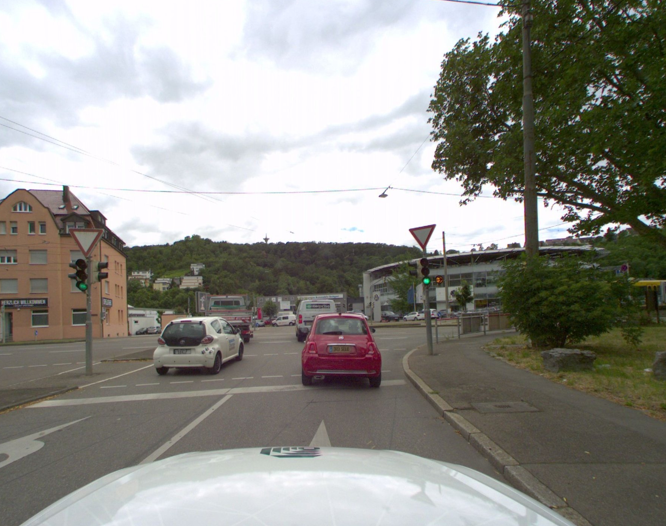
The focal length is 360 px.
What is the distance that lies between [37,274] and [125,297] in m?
15.0

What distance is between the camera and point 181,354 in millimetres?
8088

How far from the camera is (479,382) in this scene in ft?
22.6

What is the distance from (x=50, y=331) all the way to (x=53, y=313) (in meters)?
2.10

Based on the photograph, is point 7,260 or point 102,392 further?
point 7,260

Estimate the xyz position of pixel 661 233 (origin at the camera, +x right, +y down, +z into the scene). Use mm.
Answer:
(13619, -1053, 17658)

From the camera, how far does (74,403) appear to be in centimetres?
566

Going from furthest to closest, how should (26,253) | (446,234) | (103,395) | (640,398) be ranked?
(446,234)
(26,253)
(103,395)
(640,398)

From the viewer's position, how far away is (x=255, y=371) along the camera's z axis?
8.80m

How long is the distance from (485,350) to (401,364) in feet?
8.86

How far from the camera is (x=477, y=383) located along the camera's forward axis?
672 centimetres

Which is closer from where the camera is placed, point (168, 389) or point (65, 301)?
point (168, 389)

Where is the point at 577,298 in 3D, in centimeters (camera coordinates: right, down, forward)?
(580, 91, 967)

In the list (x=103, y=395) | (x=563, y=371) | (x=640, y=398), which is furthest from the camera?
(x=563, y=371)

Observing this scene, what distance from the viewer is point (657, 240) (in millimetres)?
17590

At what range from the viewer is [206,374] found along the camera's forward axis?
8577 mm

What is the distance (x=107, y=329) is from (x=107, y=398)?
42.0 m

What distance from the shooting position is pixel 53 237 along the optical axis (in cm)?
3738

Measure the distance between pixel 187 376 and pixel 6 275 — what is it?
41.8 m

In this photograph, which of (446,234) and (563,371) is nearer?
(563,371)

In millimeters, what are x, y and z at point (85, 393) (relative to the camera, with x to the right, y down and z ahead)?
(-4901, 2526, 6388)

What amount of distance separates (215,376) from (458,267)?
78087 millimetres

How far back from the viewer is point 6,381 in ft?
25.1
